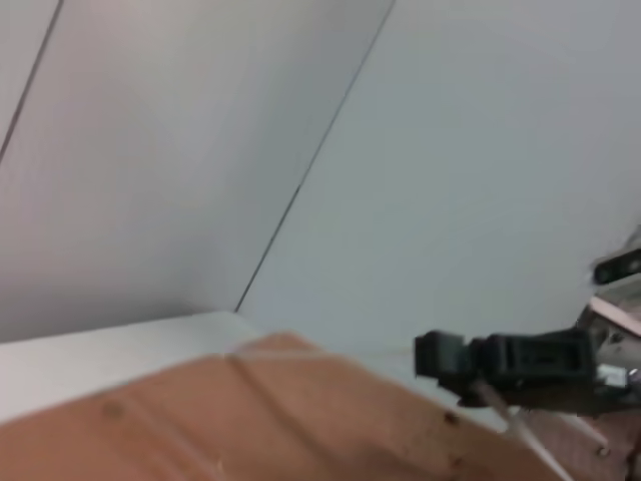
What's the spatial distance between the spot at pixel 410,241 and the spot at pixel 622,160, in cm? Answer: About 25.8 centimeters
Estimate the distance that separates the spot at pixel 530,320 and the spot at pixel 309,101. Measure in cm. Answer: About 38.5 centimeters
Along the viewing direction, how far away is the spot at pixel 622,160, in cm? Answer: About 67.4 centimeters
